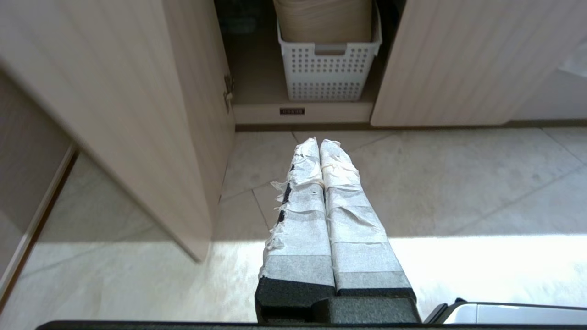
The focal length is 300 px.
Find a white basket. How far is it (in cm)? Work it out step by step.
Location: (324, 77)
Edges: (284, 66), (378, 51)
Apparent size = sqrt((378 - 284)**2 + (66 - 51)**2) = 95 px
Physical size ~ 24.4 cm
Depth = focal length * physical size / apparent size = 300 * 24.4 / 95 = 77.1 cm
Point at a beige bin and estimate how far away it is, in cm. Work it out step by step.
Location: (317, 21)
Edges: (279, 21), (371, 21)
Apparent size = 371 - 279 = 92 px
Physical size ~ 23.2 cm
Depth = focal length * physical size / apparent size = 300 * 23.2 / 92 = 75.7 cm
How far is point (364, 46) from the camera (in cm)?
73.4
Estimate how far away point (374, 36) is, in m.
0.77
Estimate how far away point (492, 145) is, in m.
0.90
